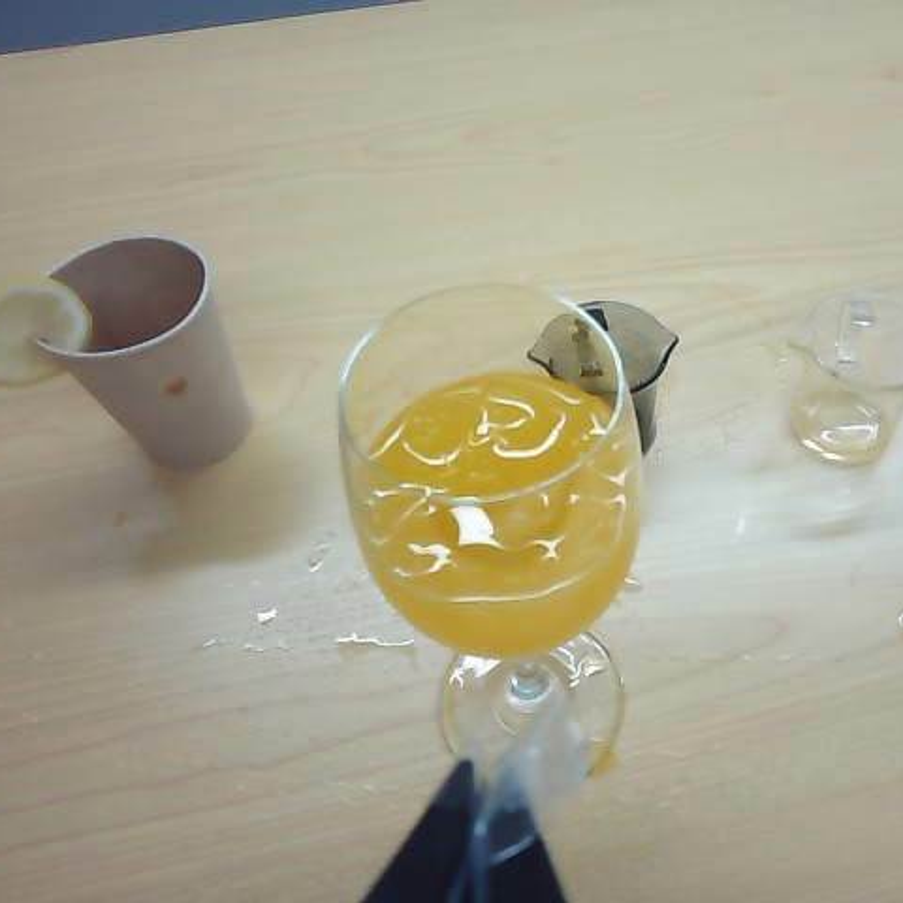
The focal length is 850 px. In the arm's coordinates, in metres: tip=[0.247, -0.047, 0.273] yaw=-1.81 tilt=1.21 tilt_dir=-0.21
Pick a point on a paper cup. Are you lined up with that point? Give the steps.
Paper cup: at (143, 348)
Where the gripper would land if lowered vertically: below the image
Offset right in the image ~ -0.175 m
Offset up in the image ~ 0.222 m
Image right, in the arm's axes = (cos(yaw), sin(yaw)) = (cos(-1.81), sin(-1.81)) = (-0.237, -0.972)
Image up, in the arm's axes = (-sin(yaw), cos(yaw)) = (0.972, -0.237)
Move = offset right * image right + offset up * image up = -0.175 * (-0.237, -0.972) + 0.222 * (0.972, -0.237) = (0.257, 0.117) m
Target = tip + move = (0.247, -0.047) + (0.257, 0.117) = (0.504, 0.070) m
Length of the move = sqrt(0.257**2 + 0.117**2) = 0.282 m
Lined up (within 0.02 m)? 0.282 >= 0.02, so no
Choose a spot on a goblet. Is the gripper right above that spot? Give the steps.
Goblet: at (493, 490)
Where the gripper would land if lowered vertically: below the image
Offset right in the image ~ -0.015 m
Offset up in the image ~ 0.100 m
Image right, in the arm's axes = (cos(yaw), sin(yaw)) = (cos(-1.81), sin(-1.81)) = (-0.237, -0.972)
Image up, in the arm's axes = (-sin(yaw), cos(yaw)) = (0.972, -0.237)
Move = offset right * image right + offset up * image up = -0.015 * (-0.237, -0.972) + 0.100 * (0.972, -0.237) = (0.101, -0.009) m
Target = tip + move = (0.247, -0.047) + (0.101, -0.009) = (0.348, -0.056) m
Length of the move = sqrt(0.101**2 + (-0.009)**2) = 0.101 m
Lined up (within 0.02 m)? 0.101 >= 0.02, so no
